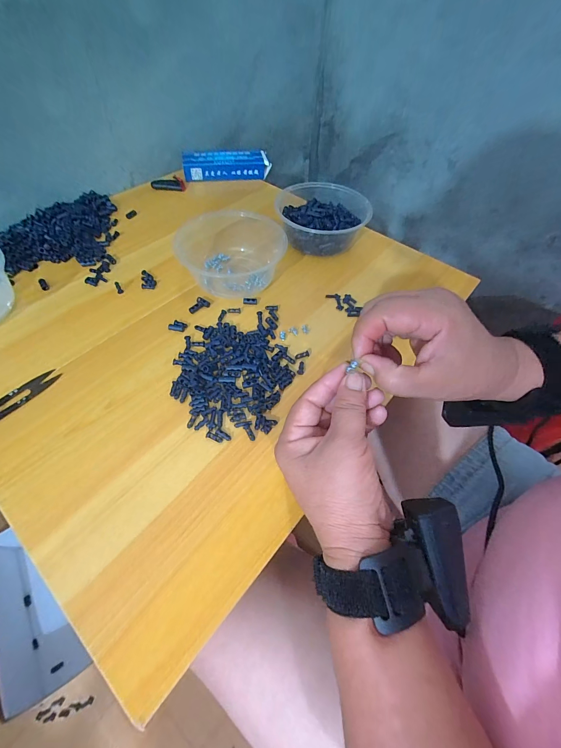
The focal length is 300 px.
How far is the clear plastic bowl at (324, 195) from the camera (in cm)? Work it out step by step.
Edge pixels: (275, 210), (373, 210)
Physical size ≈ 15.2 cm
Size in pixels = 373 - 275 = 98 px
Depth = focal length * physical size / size in pixels = 300 * 15.2 / 98 = 46.5 cm
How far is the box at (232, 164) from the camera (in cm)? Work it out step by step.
Edge pixels: (182, 167), (271, 164)
Physical size ≈ 17.2 cm
Size in pixels = sqrt((271 - 182)^2 + (167 - 164)^2) = 89 px
Depth = focal length * physical size / size in pixels = 300 * 17.2 / 89 = 58.0 cm
